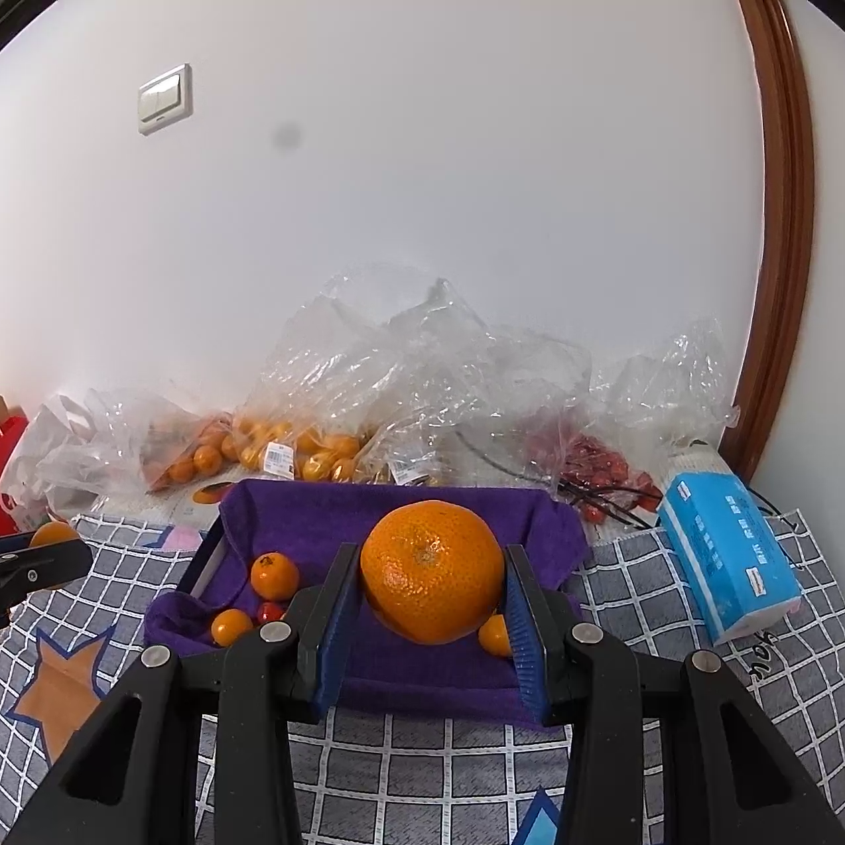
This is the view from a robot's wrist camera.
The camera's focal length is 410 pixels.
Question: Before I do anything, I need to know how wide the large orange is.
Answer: Roughly 1.5 inches.

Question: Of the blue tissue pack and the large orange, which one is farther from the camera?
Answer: The blue tissue pack.

